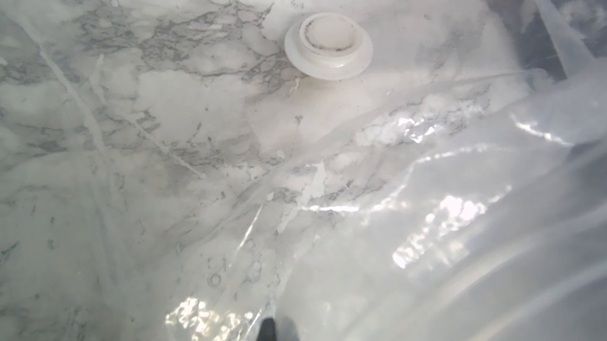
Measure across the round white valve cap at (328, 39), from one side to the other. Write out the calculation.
Physical size: about 4.4 cm
Opposite edges: (328, 13), (328, 79)
Size in the image = 79 - 13 = 66 px
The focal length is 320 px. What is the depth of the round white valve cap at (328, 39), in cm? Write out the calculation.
Depth = focal length * physical size / size in the image = 320 * 4.4 / 66 = 21.3 cm
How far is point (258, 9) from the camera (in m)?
0.204
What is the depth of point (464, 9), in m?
0.284
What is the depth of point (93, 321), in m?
0.126
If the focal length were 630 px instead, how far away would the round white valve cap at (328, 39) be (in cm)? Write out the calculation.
Depth = focal length * physical size / size in the image = 630 * 4.4 / 66 = 42.0 cm
